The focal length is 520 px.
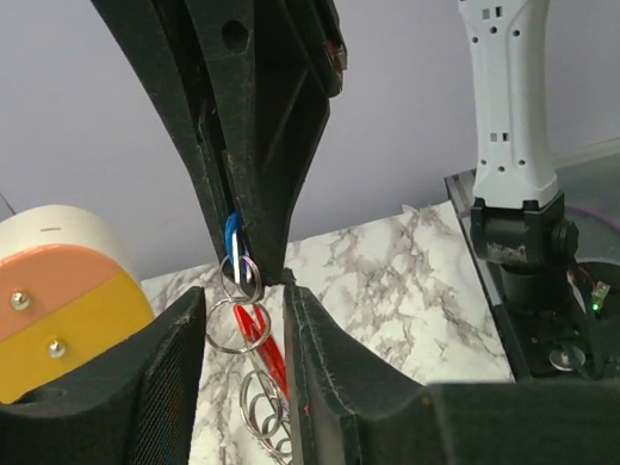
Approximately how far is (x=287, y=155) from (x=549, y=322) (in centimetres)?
44.7

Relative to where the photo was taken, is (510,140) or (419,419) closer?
(419,419)

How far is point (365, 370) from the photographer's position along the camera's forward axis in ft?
0.282

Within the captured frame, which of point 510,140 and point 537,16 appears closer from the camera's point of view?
point 537,16

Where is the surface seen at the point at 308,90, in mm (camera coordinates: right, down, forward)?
(-1, -54, 197)

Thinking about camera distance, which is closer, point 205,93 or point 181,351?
point 181,351

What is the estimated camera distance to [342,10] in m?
0.704

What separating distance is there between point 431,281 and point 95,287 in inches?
16.18

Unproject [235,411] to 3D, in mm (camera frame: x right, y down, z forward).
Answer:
(-87, 208, 594)

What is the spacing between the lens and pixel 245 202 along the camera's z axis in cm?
16.7

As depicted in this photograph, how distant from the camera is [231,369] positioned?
0.657 meters

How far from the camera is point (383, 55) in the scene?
2.421 feet

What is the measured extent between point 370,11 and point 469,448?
74.7 centimetres

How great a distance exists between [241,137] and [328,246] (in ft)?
2.151

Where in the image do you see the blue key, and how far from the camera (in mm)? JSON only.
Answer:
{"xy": [234, 248], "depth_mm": 168}

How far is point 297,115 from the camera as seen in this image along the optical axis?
199 mm

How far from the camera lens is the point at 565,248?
0.485 m

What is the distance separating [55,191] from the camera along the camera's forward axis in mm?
883
